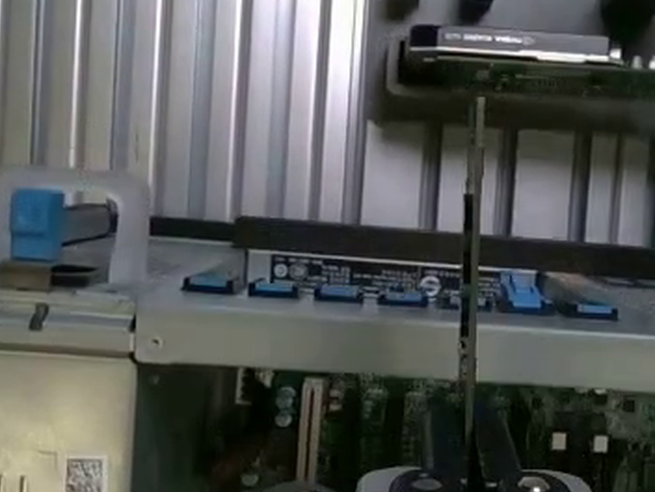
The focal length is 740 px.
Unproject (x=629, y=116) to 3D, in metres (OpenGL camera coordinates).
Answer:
(0.159, 0.068, -0.369)

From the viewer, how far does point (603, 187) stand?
1.229 feet

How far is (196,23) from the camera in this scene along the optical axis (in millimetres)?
372

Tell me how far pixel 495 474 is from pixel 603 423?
0.28m

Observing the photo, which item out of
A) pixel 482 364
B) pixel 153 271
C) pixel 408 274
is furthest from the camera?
pixel 408 274

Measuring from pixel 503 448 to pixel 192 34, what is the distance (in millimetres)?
302

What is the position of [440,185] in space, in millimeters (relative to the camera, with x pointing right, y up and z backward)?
(59, 31, -377)

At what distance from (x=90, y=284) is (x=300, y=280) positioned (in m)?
0.15

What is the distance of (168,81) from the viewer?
1.233ft

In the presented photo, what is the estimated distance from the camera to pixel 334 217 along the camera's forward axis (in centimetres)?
38.1

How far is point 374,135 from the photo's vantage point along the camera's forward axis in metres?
0.38

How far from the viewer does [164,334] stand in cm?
21.4

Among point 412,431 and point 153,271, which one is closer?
point 153,271

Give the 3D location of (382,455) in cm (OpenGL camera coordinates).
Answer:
(2.8, -10.5, -37.0)

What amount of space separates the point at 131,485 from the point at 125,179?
9.5 centimetres

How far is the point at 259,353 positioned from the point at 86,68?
226 millimetres

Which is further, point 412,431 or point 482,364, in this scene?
point 412,431

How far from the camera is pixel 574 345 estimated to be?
0.684 ft

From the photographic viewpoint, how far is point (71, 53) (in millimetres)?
375

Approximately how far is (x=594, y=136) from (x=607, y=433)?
0.499 feet

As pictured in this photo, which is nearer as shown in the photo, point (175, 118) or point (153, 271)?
point (153, 271)

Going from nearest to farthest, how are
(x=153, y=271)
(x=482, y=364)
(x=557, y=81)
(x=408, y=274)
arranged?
1. (x=482, y=364)
2. (x=153, y=271)
3. (x=557, y=81)
4. (x=408, y=274)

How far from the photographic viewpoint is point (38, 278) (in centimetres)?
22.1
